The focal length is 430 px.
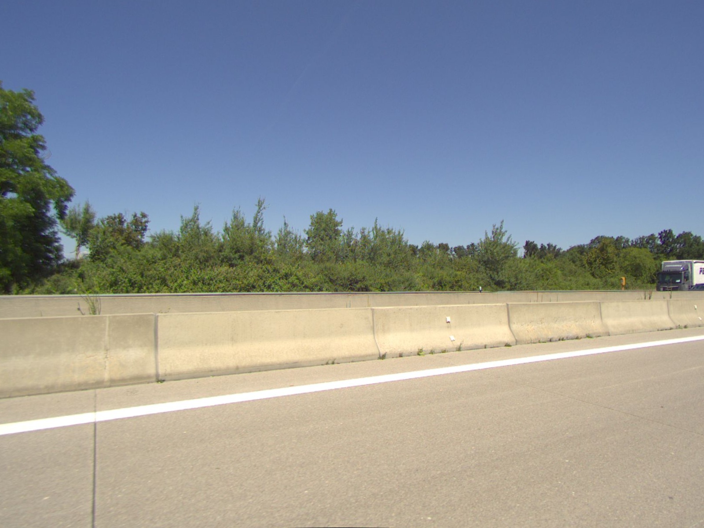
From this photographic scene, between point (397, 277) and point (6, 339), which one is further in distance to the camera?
point (397, 277)

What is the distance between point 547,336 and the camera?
973 centimetres

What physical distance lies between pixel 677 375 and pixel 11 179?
33.4 meters

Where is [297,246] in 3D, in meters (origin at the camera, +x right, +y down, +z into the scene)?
(-5.43, -1.68, 43.16)

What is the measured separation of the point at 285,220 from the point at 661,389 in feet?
131

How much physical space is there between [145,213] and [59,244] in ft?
20.6

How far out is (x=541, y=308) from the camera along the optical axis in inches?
395

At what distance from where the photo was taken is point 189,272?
96.1 feet

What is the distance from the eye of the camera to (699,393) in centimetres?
543

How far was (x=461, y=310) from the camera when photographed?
868 centimetres

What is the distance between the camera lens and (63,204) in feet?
91.7

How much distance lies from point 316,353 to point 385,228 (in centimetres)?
4046

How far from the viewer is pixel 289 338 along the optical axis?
670 cm

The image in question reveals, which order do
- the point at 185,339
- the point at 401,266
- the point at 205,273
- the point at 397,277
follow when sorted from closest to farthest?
the point at 185,339
the point at 205,273
the point at 397,277
the point at 401,266

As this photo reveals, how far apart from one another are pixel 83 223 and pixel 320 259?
1917cm

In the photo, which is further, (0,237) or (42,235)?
(42,235)

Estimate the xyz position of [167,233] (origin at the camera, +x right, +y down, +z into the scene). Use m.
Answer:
(-13.13, -2.06, 30.61)

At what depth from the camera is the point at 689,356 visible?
7.96 metres

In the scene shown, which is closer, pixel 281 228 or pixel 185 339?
pixel 185 339

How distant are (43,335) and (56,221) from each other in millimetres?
33297

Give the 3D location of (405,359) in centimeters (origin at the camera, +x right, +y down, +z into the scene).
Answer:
(86, 149, 707)

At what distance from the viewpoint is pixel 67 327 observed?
5.22 m

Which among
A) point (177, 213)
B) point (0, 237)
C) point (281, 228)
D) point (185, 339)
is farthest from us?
point (281, 228)
